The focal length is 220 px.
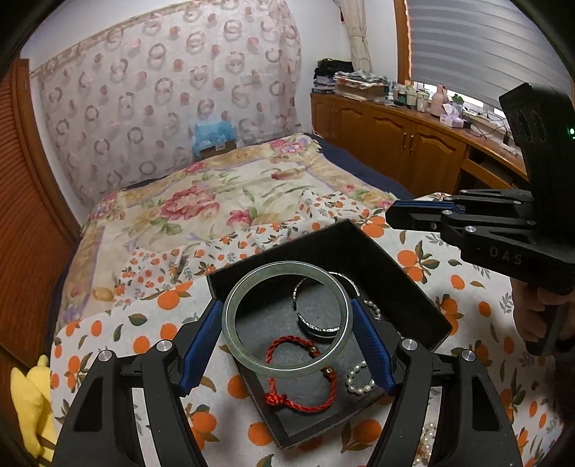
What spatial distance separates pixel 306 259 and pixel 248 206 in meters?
0.657

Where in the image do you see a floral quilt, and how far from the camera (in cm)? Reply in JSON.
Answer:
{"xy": [223, 201], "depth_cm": 85.5}

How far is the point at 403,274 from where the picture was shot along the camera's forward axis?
14.4cm

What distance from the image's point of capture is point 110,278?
1.844 ft

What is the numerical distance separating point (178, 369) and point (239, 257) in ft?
1.813

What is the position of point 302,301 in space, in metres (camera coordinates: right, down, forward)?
(0.014, 0.052, 0.197)

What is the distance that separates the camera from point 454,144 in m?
0.862

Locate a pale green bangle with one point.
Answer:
[285,318]

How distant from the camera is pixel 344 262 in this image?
20.5cm

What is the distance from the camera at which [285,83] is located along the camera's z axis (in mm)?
1587

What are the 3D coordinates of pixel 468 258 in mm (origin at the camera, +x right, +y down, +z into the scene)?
(99, 7, 91)

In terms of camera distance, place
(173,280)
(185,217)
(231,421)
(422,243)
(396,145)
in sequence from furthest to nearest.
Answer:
(396,145) > (185,217) > (173,280) > (422,243) > (231,421)

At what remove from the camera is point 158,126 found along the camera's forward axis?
1.389 meters

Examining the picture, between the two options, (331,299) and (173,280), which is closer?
(331,299)

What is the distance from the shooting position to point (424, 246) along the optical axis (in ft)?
0.764

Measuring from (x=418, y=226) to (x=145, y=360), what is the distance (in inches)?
6.61

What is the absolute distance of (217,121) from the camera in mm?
1618

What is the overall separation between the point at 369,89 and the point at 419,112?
39.9 centimetres

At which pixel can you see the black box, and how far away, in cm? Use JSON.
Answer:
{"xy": [413, 287], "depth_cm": 13.7}

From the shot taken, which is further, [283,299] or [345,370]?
[283,299]
